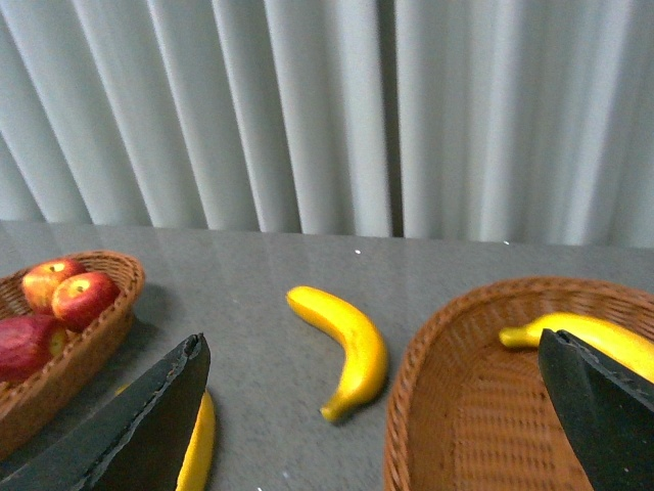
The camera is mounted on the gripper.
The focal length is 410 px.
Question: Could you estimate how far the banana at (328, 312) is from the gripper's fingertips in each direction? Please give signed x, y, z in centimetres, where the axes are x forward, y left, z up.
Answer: (32.7, 0.7, -4.2)

